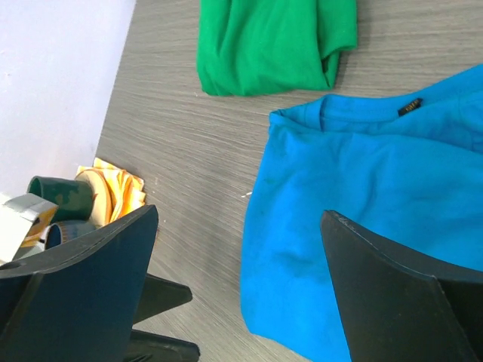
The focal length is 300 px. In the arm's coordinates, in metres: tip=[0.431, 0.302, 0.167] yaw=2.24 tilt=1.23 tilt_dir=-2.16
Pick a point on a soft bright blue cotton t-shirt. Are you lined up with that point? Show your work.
Soft bright blue cotton t-shirt: pixel (403, 175)
Spot straight below the gripper: (347, 232)
Gap right in the picture ~ 0.054 m
Gap up in the picture ~ 0.038 m
Picture right, in the arm's axes = (cos(yaw), sin(yaw)) = (cos(2.24), sin(2.24)) = (-0.620, 0.784)
Picture up, in the arm's axes = (-sin(yaw), cos(yaw)) = (-0.784, -0.620)
Move = gap right * picture right + gap up * picture up = 0.054 * (-0.620, 0.784) + 0.038 * (-0.784, -0.620) = (-0.063, 0.019) m
Goal = tip + move = (0.431, 0.302) + (-0.063, 0.019) = (0.368, 0.321) m
Length of the move = sqrt((-0.063)**2 + 0.019**2) = 0.066 m
Lined up (within 0.02 m)? 0.066 >= 0.02, so no
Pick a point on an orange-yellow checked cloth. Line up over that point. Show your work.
Orange-yellow checked cloth: pixel (119, 195)
Spot straight below the gripper: (347, 232)
Gap right in the picture ~ -0.357 m
Gap up in the picture ~ 0.069 m
Picture right, in the arm's axes = (cos(yaw), sin(yaw)) = (cos(2.24), sin(2.24)) = (-0.620, 0.784)
Picture up, in the arm's axes = (-sin(yaw), cos(yaw)) = (-0.784, -0.620)
Move = gap right * picture right + gap up * picture up = -0.357 * (-0.620, 0.784) + 0.069 * (-0.784, -0.620) = (0.167, -0.323) m
Goal = tip + move = (0.431, 0.302) + (0.167, -0.323) = (0.598, -0.021) m
Length of the move = sqrt(0.167**2 + (-0.323)**2) = 0.364 m
Already lined up (within 0.02 m)? 0.364 >= 0.02, so no
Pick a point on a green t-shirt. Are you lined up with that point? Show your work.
Green t-shirt: pixel (262, 47)
Spot straight below the gripper: (347, 232)
Gap right in the picture ~ -0.052 m
Gap up in the picture ~ 0.183 m
Picture right, in the arm's axes = (cos(yaw), sin(yaw)) = (cos(2.24), sin(2.24)) = (-0.620, 0.784)
Picture up, in the arm's axes = (-sin(yaw), cos(yaw)) = (-0.784, -0.620)
Move = gap right * picture right + gap up * picture up = -0.052 * (-0.620, 0.784) + 0.183 * (-0.784, -0.620) = (-0.111, -0.154) m
Goal = tip + move = (0.431, 0.302) + (-0.111, -0.154) = (0.320, 0.148) m
Length of the move = sqrt((-0.111)**2 + (-0.154)**2) = 0.190 m
Lined up (within 0.02 m)? 0.190 >= 0.02, so no
